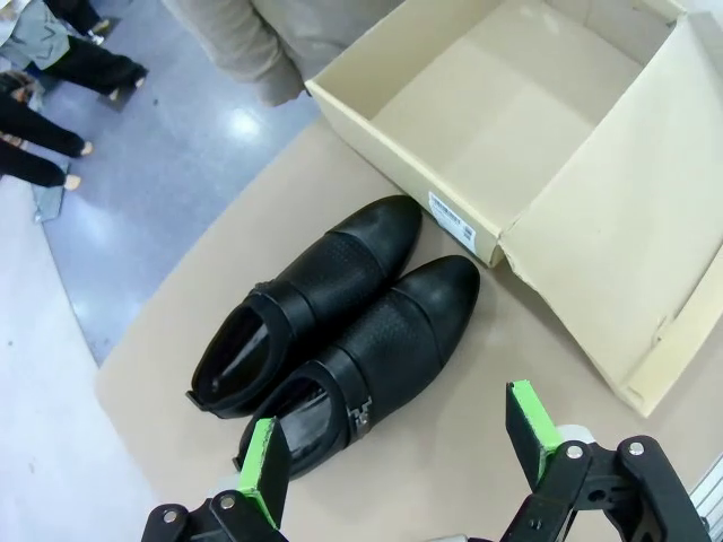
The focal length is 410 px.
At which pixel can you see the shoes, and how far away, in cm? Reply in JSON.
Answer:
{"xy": [340, 317], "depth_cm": 35.3}

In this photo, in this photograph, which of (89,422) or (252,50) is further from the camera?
(89,422)

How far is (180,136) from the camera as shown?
5.548ft

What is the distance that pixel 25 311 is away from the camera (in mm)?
1846

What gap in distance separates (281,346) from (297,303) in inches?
1.48

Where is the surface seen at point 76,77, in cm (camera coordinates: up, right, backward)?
(103.6, -148.2, -155.8)

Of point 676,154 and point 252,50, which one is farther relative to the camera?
point 252,50

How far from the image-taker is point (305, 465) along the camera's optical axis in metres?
0.325

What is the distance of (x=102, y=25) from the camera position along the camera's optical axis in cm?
217.2

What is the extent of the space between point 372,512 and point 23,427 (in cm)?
256.5

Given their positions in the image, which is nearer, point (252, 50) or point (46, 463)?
point (252, 50)

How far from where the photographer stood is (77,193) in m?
1.872

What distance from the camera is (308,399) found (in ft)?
1.092

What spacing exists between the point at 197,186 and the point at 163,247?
299mm

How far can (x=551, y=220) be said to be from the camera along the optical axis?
269 millimetres

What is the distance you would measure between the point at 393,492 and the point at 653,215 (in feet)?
1.169

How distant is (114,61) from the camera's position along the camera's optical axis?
1.697m

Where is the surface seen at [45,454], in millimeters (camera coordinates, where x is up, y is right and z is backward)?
(-992, -1793, -1655)
